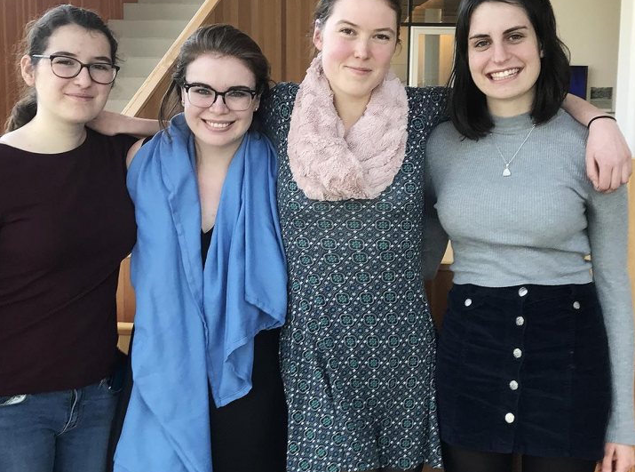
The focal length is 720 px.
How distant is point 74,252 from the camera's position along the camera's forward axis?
5.30ft

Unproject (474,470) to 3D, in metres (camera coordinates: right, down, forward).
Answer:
(0.36, 0.54, 1.71)

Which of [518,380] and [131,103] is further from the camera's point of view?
[131,103]

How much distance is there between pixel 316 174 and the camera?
1.62 m

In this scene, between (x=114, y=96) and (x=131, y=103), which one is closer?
(x=131, y=103)

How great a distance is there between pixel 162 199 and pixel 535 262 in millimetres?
873

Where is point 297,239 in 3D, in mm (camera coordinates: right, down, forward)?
(-46, 8, 1686)

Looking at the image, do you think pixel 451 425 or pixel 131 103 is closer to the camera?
pixel 451 425

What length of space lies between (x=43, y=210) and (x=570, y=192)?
1.17 meters

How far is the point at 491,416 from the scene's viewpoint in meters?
1.65

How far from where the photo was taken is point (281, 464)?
1.76m

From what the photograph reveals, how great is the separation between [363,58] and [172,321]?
757mm

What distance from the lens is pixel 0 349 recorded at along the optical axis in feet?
5.22

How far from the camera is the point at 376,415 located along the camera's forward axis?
1.69m

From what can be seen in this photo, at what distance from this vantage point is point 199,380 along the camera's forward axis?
1694 mm

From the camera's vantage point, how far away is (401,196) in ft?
5.48

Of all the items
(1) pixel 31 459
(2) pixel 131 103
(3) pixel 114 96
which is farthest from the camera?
(3) pixel 114 96

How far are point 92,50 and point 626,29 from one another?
7.11m

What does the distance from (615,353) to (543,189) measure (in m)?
0.41

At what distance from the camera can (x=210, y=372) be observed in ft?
5.62

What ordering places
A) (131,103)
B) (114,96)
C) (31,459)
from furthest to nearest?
1. (114,96)
2. (131,103)
3. (31,459)

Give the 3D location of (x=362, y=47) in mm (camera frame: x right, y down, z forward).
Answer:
(105, -437, 1672)

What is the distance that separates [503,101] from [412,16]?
12.1 m
